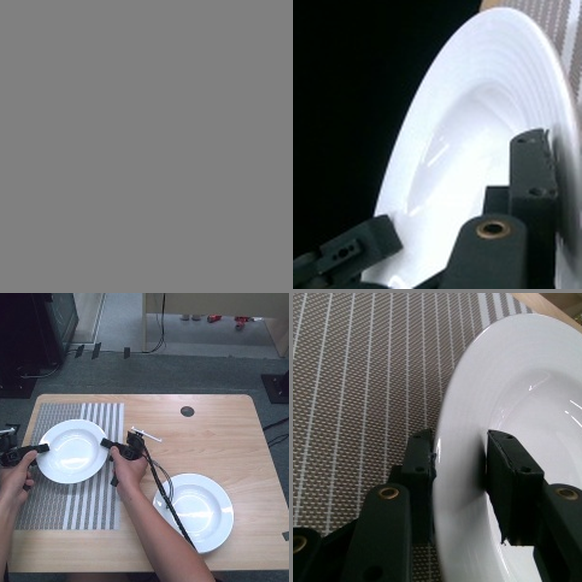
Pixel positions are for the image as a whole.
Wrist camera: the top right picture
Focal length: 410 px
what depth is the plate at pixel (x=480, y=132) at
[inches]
8.0
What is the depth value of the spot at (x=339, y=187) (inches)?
42.2
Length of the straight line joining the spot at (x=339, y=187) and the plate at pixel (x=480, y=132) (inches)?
35.8
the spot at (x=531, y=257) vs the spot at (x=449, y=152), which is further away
spot at (x=449, y=152)
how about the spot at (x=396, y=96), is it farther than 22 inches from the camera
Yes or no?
Yes.
